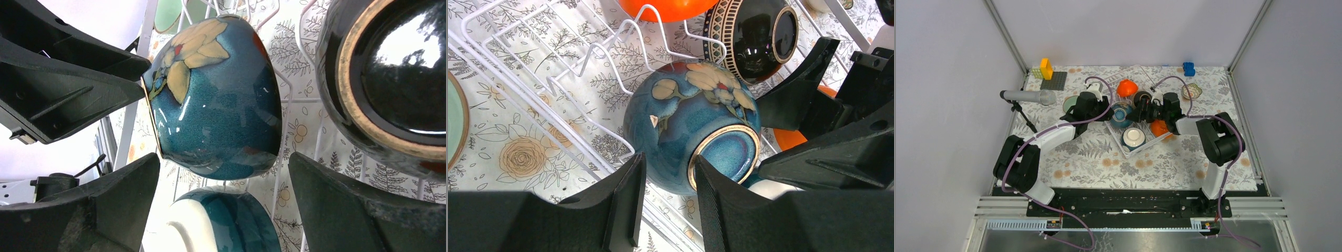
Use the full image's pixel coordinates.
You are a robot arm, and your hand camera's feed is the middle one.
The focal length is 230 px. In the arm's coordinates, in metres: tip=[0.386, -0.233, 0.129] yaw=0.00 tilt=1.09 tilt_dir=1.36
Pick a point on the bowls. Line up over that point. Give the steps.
Bowls: pixel (680, 121)
Spot straight below the gripper: (667, 157)
Gap right in the image ≈ 0.006 m
Gap up in the image ≈ 0.024 m
Image right, in the arm's axes = (cos(yaw), sin(yaw)) = (cos(0.00), sin(0.00)) = (1.000, 0.000)
Image up, in the arm's axes = (-sin(yaw), cos(yaw)) = (0.000, 1.000)
Move = gap right · image right + gap up · image up = 0.006 · (1.000, 0.000) + 0.024 · (0.000, 1.000) = (0.006, 0.024) m
Goal = tip + move = (0.386, -0.233) + (0.006, 0.024) = (0.392, -0.209) m
Distance to move = √(0.006² + 0.024²) = 0.025 m
Lined up before the move (within 0.02 m)? 0.025 ≥ 0.02, so no
